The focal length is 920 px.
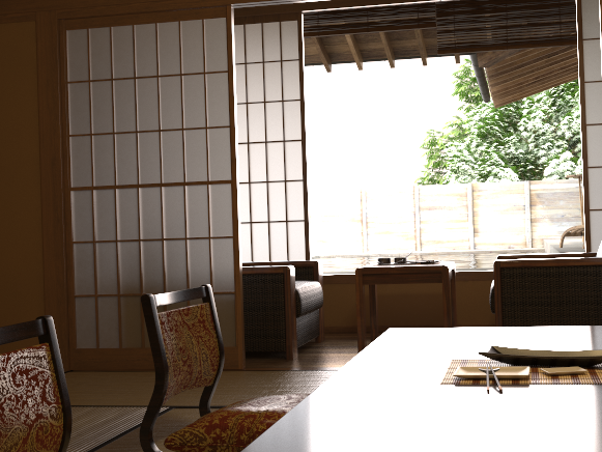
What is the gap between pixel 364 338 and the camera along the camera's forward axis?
208 inches

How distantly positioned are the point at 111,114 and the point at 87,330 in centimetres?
208

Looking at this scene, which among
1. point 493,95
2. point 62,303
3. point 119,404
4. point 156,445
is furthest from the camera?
point 493,95

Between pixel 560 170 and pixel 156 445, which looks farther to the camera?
pixel 560 170

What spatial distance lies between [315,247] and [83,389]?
27.5 ft

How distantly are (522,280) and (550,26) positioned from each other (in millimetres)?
2181

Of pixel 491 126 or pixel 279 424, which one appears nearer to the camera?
pixel 279 424

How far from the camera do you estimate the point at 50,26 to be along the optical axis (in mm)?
5119

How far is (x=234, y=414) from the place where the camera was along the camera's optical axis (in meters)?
2.91

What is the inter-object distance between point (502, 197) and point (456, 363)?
9.96m

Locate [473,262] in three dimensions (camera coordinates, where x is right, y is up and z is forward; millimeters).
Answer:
(1673, -358, 8867)

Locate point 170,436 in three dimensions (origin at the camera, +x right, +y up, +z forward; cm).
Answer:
(-40, -65, 286)

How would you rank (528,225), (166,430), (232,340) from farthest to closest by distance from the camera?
(528,225), (232,340), (166,430)

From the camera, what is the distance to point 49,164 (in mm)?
5126

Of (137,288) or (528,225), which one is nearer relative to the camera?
(137,288)

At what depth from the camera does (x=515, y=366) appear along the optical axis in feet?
7.80

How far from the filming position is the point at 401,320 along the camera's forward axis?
6366mm

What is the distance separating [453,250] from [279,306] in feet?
24.0

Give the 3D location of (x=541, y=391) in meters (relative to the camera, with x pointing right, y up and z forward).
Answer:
(0.54, -0.37, 2.03)

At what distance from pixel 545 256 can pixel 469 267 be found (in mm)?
2316

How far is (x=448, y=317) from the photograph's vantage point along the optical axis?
5174 mm

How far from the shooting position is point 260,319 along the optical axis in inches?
205

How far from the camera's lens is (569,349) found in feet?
8.70
